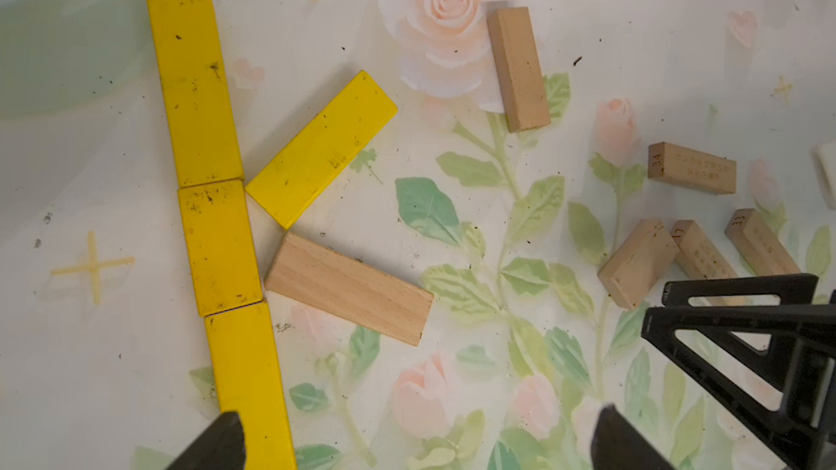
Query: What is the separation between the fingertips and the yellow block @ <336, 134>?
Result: 17.0 centimetres
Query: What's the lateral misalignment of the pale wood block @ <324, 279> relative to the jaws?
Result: 5.2 centimetres left
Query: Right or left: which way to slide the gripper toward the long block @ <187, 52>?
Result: Left
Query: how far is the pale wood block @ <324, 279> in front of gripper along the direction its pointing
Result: 12.2 centimetres
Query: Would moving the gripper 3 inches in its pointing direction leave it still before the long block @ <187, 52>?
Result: Yes
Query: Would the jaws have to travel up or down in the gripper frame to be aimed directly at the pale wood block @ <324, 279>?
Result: Down
